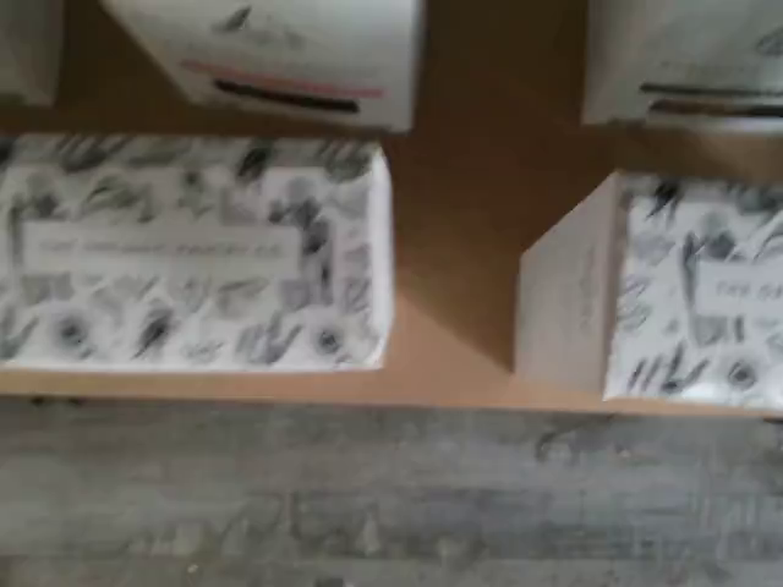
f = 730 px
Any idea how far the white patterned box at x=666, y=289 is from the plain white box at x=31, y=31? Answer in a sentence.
From the white patterned box at x=666, y=289 to the plain white box at x=31, y=31 it is 13.2 inches.
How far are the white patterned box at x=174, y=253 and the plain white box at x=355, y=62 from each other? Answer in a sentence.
The Euclidean distance from the white patterned box at x=174, y=253 to the plain white box at x=355, y=62 measures 5.6 inches.
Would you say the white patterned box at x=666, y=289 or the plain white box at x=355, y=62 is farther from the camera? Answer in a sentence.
Of the white patterned box at x=666, y=289 and the plain white box at x=355, y=62, the more remote from the camera is the plain white box.
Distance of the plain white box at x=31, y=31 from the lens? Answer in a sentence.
The depth of the plain white box at x=31, y=31 is 14.5 inches.
